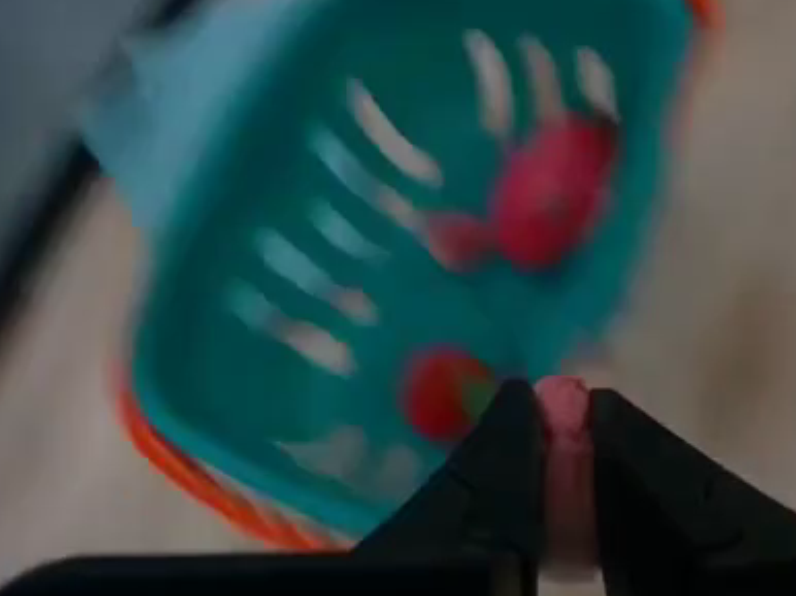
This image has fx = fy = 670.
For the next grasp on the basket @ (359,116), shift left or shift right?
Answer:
The answer is left.
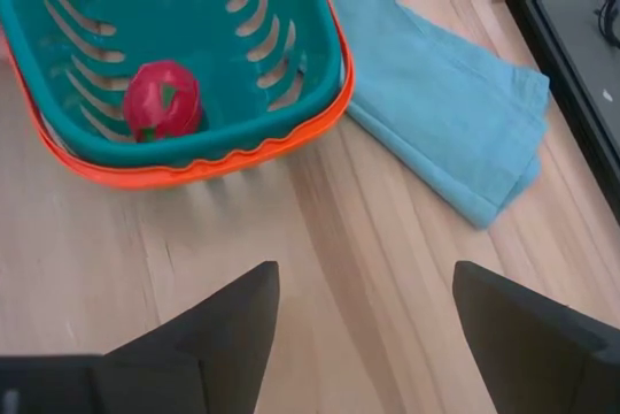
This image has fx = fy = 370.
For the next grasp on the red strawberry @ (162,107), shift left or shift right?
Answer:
The answer is left.
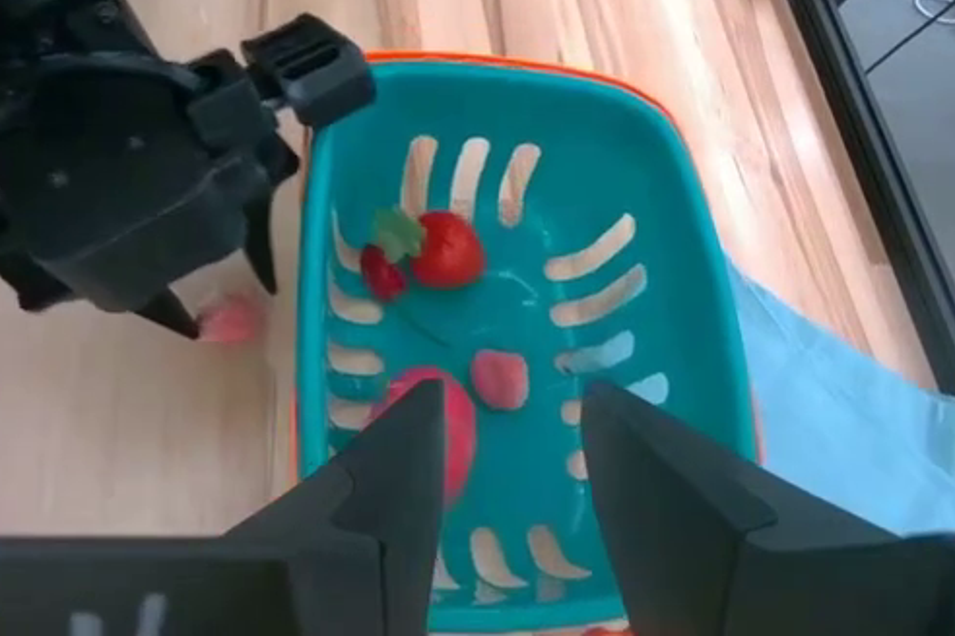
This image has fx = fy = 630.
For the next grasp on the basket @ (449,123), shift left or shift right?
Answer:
The answer is left.
